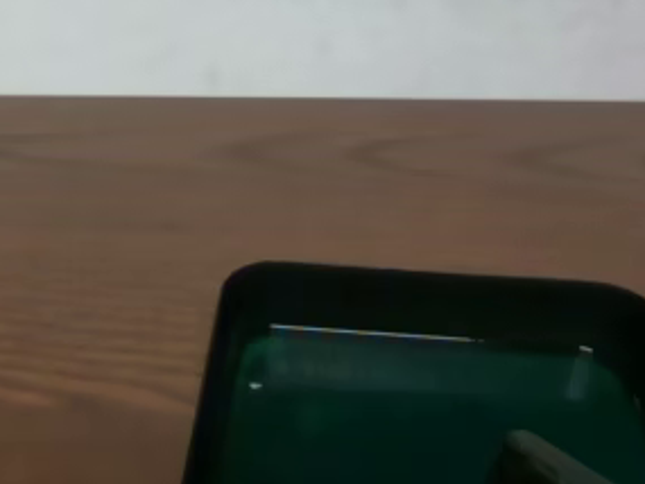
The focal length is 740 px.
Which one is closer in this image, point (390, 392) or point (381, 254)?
point (390, 392)

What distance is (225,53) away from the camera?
585mm

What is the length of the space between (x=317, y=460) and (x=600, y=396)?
0.420 feet

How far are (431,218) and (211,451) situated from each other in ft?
0.736

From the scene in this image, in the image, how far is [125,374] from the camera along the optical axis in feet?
1.091

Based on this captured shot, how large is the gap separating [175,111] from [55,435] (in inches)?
13.07

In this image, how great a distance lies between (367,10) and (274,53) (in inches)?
3.10

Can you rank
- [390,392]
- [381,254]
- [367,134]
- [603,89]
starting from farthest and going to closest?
[603,89]
[367,134]
[381,254]
[390,392]

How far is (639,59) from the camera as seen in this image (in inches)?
23.78

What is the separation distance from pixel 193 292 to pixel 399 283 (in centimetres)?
11.0

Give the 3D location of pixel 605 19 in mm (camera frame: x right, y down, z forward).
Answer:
(209, -169, 585)

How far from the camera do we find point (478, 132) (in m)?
0.565

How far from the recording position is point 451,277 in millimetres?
346

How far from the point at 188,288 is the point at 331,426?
0.118 m

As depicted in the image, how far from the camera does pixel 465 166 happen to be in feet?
1.707

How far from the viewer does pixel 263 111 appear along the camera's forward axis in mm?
580

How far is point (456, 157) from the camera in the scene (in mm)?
529

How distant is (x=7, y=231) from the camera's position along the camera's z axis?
1.394 feet

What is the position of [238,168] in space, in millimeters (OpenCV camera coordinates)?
(-59, -51, 504)

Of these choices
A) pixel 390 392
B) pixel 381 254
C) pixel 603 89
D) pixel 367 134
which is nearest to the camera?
pixel 390 392

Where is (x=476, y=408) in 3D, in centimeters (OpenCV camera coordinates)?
(6.3, 7.0, 33.0)

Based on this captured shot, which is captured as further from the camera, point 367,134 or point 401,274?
point 367,134

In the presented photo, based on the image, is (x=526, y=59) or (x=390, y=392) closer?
(x=390, y=392)
